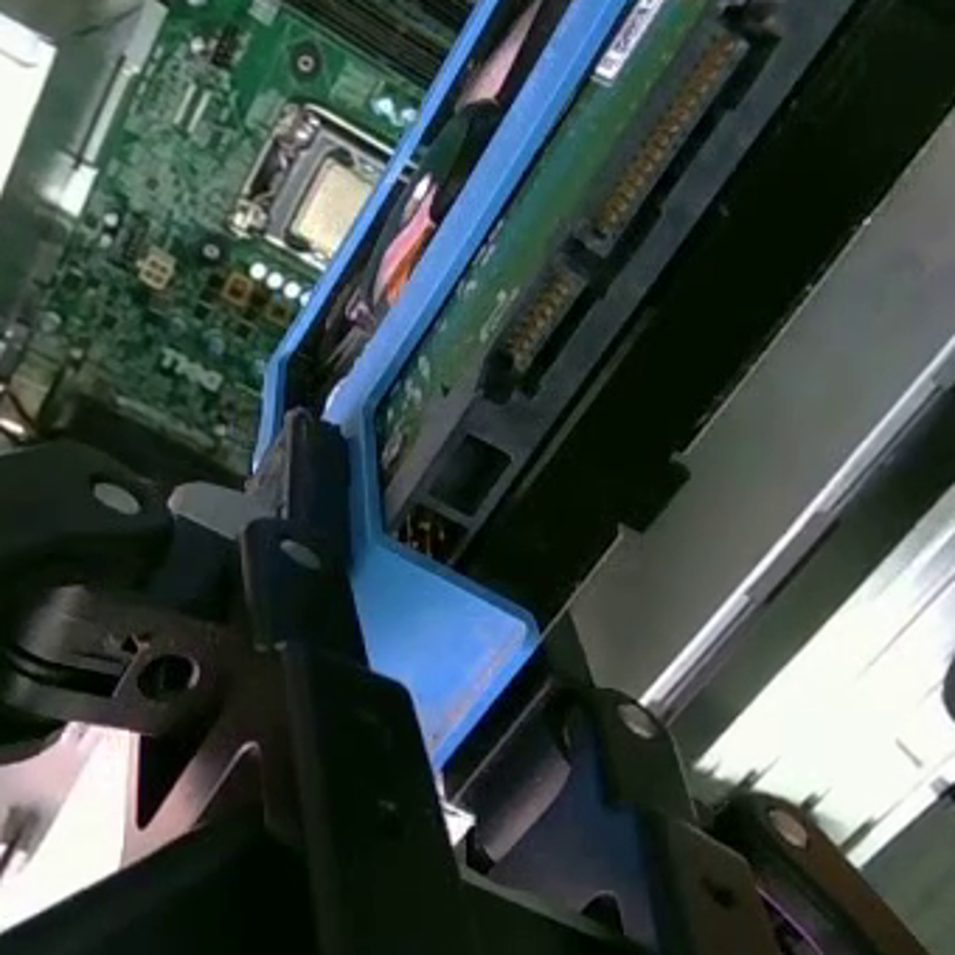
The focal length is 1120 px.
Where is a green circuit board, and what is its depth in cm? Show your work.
Pixel: (254, 136)
Endpoints: (122, 409), (307, 21)
Apparent span = √((307 − 122)² + (409 − 21)²) = 430 px
Physical span ≈ 16.0 cm
Distance = focal length × physical span ÷ apparent span = 1120 × 16.0 ÷ 430 = 41.7 cm
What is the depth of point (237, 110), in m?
0.396
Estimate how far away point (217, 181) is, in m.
0.409
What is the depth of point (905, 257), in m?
0.358
